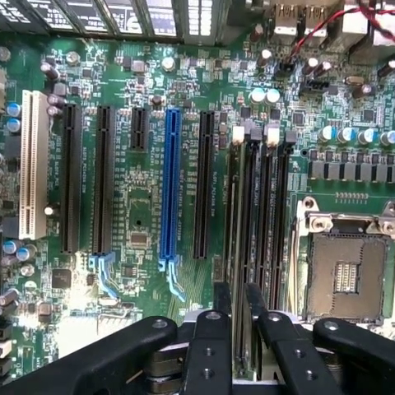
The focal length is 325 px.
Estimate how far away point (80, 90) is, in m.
0.197
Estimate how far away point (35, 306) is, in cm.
20.1
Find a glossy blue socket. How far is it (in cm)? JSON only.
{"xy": [169, 185], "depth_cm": 19.9}
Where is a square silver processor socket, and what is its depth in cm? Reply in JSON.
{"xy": [347, 276], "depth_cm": 21.0}
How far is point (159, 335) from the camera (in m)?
0.094
